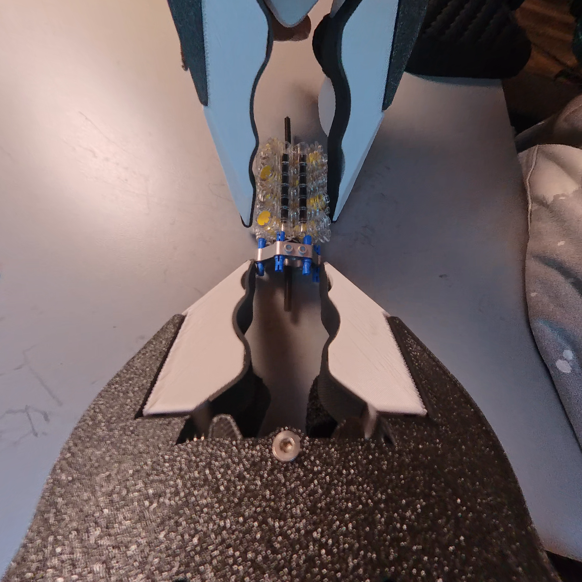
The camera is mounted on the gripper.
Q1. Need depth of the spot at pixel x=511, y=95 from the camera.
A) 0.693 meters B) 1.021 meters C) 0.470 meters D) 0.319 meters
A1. D) 0.319 meters

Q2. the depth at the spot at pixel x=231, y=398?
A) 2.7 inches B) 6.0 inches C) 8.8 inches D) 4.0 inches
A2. A) 2.7 inches

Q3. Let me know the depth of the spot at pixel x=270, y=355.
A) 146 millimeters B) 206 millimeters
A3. A) 146 millimeters

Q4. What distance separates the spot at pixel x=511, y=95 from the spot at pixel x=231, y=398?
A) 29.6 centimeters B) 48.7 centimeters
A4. B) 48.7 centimeters

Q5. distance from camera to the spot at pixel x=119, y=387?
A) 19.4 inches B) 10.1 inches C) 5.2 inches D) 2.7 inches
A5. D) 2.7 inches

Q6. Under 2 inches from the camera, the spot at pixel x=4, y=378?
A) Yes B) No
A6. B) No

